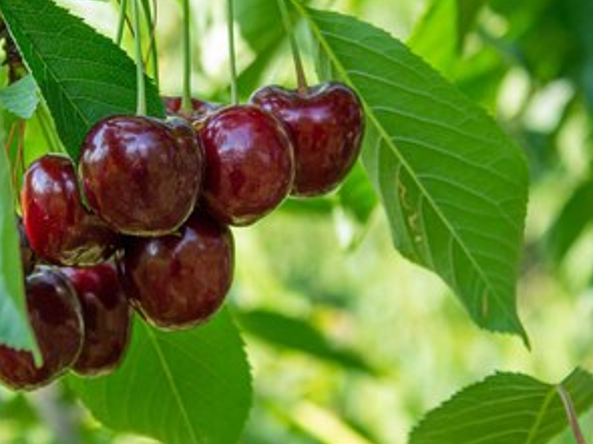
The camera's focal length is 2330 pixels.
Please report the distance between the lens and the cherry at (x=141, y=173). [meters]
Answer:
I'd say 0.442 m.
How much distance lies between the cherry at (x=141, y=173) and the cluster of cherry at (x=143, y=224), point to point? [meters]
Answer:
roughly 0.014 m
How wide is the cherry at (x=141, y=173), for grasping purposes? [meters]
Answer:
Close to 0.024 m.
